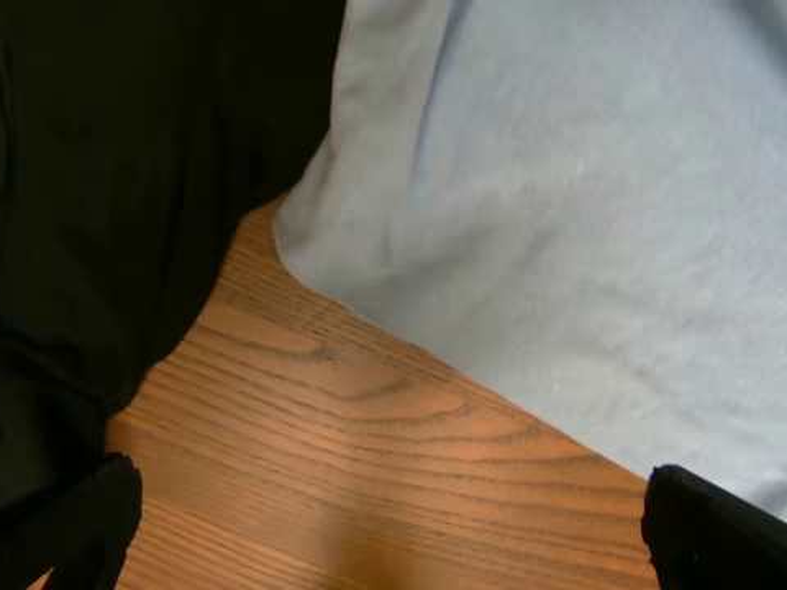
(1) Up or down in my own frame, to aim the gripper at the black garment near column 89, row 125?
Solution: up
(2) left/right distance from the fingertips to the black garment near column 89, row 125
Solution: left 11.4 cm
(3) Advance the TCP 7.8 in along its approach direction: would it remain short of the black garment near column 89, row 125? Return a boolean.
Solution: false
